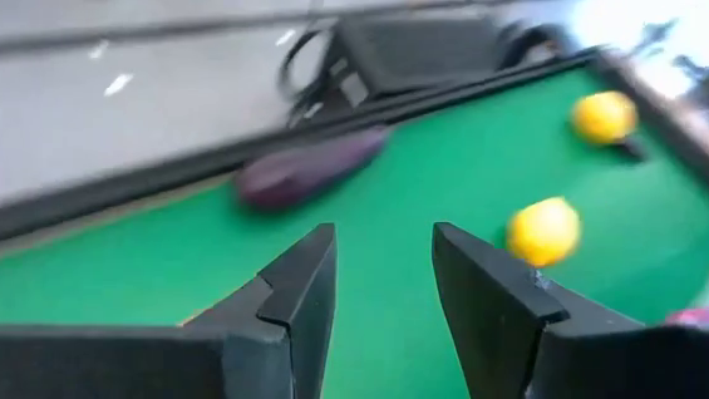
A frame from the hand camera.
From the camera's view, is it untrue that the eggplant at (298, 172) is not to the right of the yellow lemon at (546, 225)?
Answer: no
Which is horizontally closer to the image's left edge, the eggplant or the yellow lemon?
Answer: the eggplant
